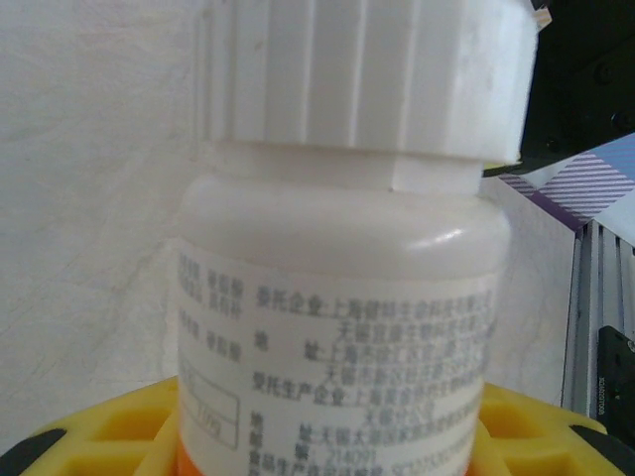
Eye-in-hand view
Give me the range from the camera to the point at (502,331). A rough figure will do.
Approx. 387 mm.
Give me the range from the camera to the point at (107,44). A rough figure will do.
Approx. 423 mm.
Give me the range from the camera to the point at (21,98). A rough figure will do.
Approx. 341 mm.
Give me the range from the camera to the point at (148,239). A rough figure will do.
Approx. 307 mm.
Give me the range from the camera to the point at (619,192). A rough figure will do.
Approx. 556 mm.
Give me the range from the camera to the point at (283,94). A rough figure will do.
Approx. 50 mm.
